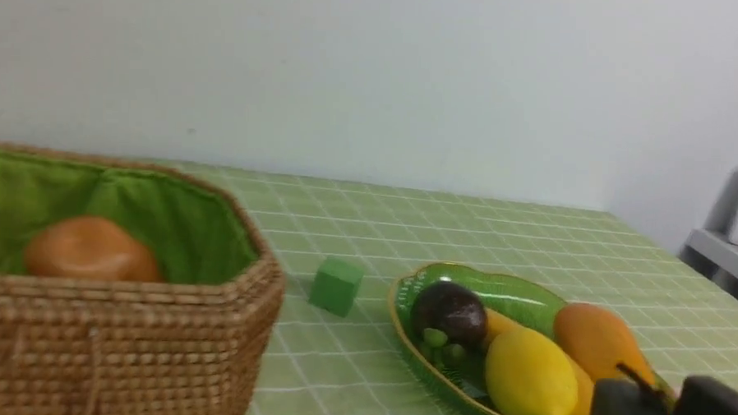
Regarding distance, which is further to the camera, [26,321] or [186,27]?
[186,27]

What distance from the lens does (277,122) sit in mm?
843

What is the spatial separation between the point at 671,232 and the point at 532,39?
0.510m

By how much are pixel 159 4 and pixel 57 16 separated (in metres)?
0.092

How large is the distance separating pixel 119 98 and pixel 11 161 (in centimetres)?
32.2

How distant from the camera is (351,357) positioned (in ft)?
1.815

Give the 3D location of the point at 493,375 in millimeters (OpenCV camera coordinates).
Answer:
(91, 124, 540)

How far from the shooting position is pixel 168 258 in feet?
1.568

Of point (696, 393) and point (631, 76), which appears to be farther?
point (631, 76)

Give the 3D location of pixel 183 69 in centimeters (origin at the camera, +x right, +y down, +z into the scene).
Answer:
(-18.8, -14.0, 76.4)

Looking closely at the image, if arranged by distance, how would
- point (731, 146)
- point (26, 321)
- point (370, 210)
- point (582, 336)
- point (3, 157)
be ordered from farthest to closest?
point (731, 146)
point (370, 210)
point (582, 336)
point (3, 157)
point (26, 321)

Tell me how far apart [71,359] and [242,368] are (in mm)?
88

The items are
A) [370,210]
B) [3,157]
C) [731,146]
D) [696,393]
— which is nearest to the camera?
[696,393]

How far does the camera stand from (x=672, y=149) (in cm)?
113.1

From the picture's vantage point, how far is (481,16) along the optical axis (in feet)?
2.856

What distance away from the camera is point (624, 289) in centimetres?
87.2

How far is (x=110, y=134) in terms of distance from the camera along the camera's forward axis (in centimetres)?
77.0

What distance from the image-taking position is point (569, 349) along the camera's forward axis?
61.7cm

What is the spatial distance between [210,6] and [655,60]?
60.8 cm

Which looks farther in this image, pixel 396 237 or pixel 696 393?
pixel 396 237

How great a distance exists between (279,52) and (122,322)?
51.2 centimetres

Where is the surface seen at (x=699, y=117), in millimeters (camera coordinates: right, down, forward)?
(492, -134, 1116)

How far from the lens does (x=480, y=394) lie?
1.795ft
